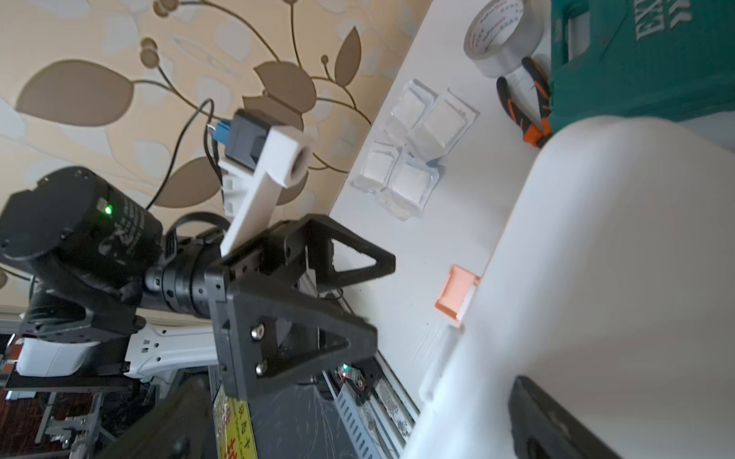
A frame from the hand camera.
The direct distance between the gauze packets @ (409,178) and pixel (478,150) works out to 126 millimetres.
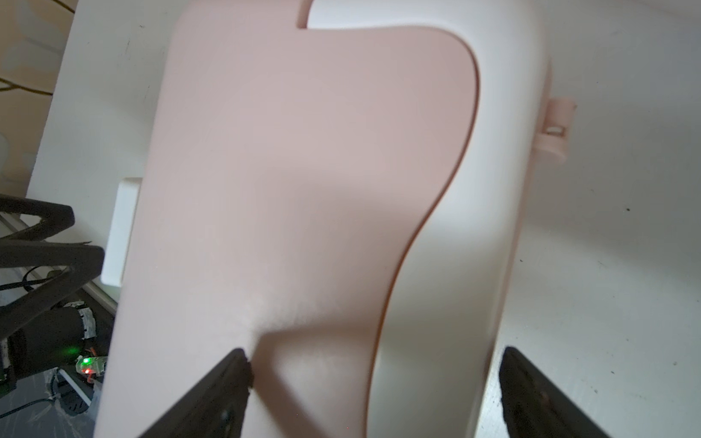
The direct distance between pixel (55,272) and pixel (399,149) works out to 225 millimetres.
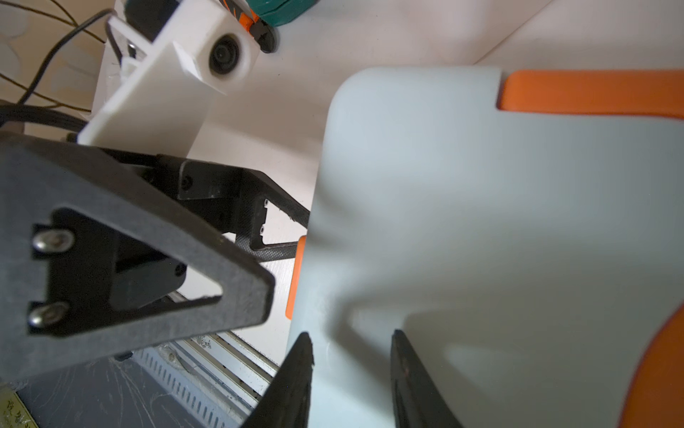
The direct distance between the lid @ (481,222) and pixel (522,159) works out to 24 millimetres.
